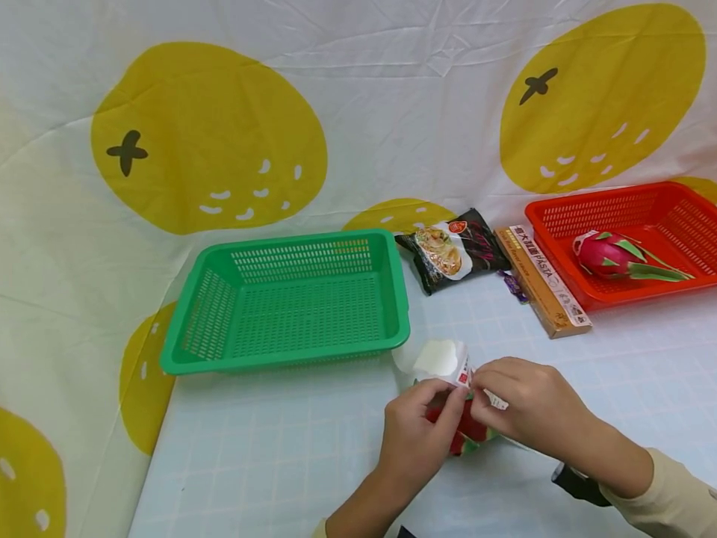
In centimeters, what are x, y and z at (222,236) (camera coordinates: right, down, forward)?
(-25.7, -6.9, 70.6)

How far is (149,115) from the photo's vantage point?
19.16 inches

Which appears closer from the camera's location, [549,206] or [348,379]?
[348,379]

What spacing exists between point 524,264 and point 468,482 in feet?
1.374

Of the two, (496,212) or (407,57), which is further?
(496,212)

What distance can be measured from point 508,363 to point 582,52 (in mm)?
507

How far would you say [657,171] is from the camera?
62.2 cm

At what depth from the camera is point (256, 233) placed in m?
0.721

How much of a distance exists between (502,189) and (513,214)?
3.07 inches

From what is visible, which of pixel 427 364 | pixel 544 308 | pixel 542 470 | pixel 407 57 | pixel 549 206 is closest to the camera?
pixel 427 364

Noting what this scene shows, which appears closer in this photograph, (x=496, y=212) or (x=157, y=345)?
(x=157, y=345)

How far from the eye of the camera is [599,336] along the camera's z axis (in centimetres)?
54.3

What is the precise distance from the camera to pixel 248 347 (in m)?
0.627

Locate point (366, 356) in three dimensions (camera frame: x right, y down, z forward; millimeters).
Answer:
(14, 164, 585)

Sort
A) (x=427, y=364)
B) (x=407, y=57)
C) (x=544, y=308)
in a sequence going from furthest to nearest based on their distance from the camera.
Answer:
(x=544, y=308), (x=407, y=57), (x=427, y=364)

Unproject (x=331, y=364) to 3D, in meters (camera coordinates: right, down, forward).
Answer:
(-0.044, 0.177, 0.590)

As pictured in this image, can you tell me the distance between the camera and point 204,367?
1.885 ft

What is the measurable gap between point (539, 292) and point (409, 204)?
1.012ft

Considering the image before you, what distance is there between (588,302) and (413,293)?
12.29 inches

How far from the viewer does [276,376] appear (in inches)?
23.10

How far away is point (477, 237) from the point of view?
0.667 metres

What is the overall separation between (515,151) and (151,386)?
72.7 centimetres

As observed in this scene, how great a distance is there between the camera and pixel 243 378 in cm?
59.4
